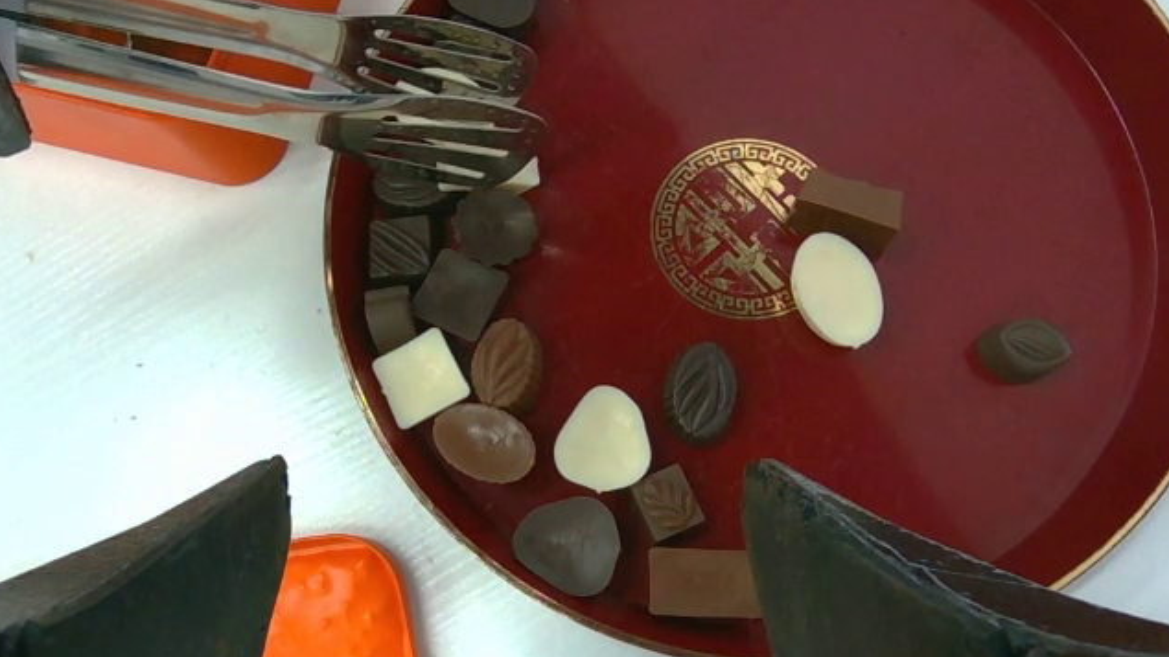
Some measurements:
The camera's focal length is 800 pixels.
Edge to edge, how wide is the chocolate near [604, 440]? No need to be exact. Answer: 3 cm
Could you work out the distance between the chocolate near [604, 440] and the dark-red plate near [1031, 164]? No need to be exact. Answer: 19 cm
